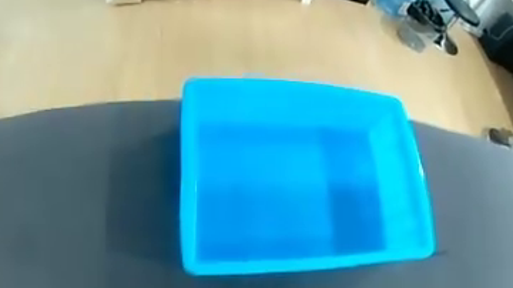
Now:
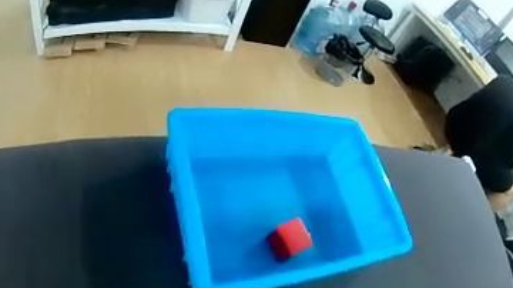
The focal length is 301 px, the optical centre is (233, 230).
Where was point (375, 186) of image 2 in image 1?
[408, 177]
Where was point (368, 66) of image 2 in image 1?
[452, 35]
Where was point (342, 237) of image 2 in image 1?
[364, 227]
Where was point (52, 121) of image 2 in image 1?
[119, 67]
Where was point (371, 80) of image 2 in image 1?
[454, 51]
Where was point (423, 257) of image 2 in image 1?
[456, 261]
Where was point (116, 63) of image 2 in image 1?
[188, 11]
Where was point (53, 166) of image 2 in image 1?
[87, 130]
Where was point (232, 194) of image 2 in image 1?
[254, 167]
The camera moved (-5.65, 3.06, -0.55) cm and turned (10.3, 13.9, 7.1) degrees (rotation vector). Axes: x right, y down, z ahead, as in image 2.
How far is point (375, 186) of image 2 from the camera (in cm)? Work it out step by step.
Same point in image 1: (408, 177)
Lens distortion: too large to triangulate
Estimated depth ≈ 30.8 cm
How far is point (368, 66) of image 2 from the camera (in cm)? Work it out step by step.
Same point in image 1: (452, 35)
Lens distortion: too large to triangulate
Estimated depth ≈ 205.3 cm
